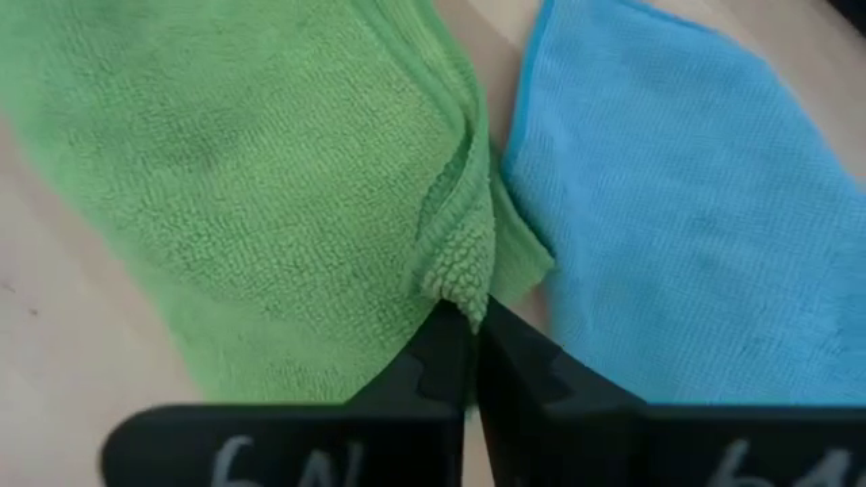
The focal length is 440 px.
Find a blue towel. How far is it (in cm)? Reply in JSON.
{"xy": [693, 202], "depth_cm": 16.4}
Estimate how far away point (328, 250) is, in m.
0.17
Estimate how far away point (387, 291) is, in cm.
17.2
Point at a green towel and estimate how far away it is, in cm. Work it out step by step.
Pixel: (253, 130)
Edge pixels: (68, 200), (509, 200)
Size in the image = 509 - 68 = 441 px
True size ≈ 17.5 cm
Distance from the camera = focal length · true size / size in the image = 440 · 17.5 / 441 = 17.5 cm
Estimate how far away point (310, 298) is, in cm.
17.2
